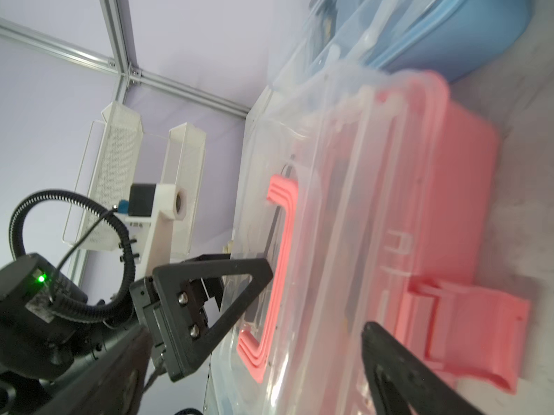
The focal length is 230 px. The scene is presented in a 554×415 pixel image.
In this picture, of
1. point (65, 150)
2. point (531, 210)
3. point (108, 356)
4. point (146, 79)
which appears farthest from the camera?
point (146, 79)

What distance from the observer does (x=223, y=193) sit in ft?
2.59

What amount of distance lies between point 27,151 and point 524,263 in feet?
3.04

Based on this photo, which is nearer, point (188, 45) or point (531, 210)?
point (531, 210)

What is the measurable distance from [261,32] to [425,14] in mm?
462

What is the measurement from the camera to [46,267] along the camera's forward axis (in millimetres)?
166

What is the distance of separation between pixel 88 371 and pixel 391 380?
0.312 feet

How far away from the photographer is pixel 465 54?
0.18 m

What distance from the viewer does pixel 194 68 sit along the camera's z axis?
0.64 m

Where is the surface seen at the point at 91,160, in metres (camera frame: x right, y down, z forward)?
(-0.518, -0.122, 0.604)

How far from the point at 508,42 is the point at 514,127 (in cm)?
5.8

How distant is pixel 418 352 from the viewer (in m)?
0.13

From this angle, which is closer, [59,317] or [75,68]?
[59,317]

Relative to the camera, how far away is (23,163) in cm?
55.6

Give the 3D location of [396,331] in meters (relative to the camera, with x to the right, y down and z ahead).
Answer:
(0.060, 0.059, 0.129)

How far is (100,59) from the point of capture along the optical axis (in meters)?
0.61

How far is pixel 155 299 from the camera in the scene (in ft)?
0.56

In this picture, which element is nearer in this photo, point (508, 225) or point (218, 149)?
point (508, 225)

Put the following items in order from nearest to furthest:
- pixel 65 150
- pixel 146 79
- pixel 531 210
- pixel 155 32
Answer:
pixel 531 210, pixel 155 32, pixel 65 150, pixel 146 79

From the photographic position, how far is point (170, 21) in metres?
0.51

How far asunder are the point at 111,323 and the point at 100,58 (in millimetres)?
739

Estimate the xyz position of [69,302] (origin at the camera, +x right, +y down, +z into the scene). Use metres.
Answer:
(-0.164, 0.070, 0.170)

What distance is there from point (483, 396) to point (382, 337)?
0.13 metres
